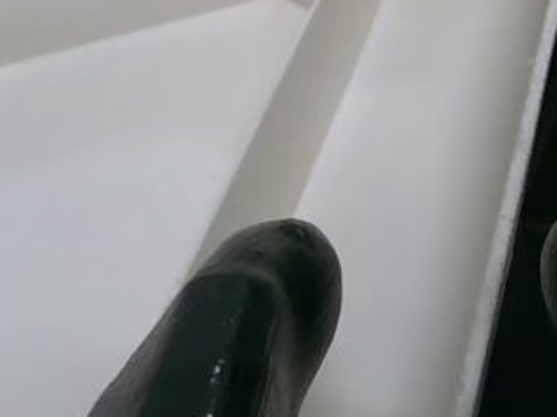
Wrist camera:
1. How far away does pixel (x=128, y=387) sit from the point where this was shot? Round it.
3 in, roughly.
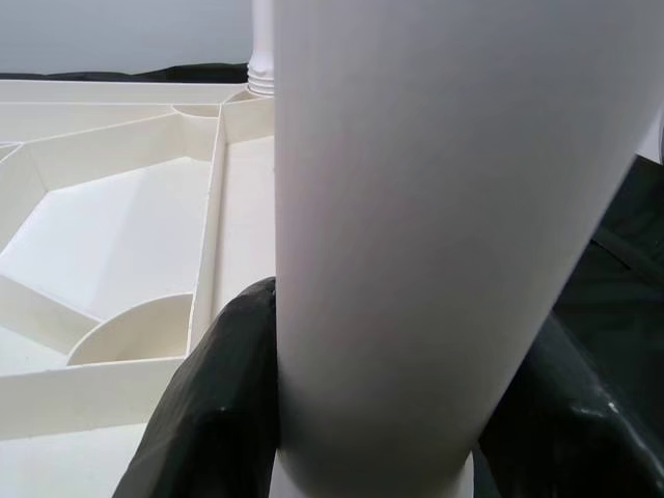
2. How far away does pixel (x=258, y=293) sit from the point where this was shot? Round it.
3 in, roughly.
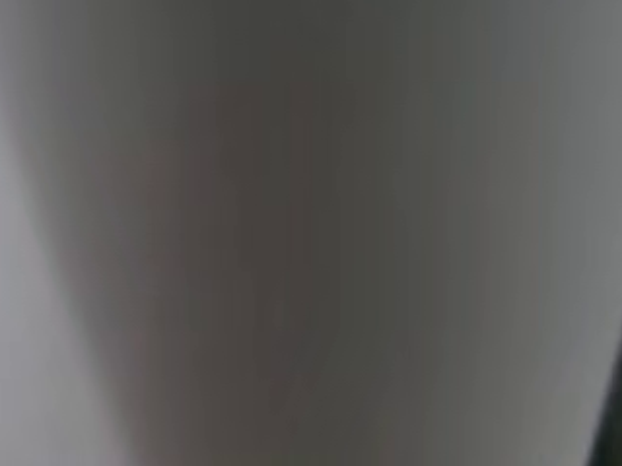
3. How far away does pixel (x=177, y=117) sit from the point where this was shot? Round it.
2 in, roughly.
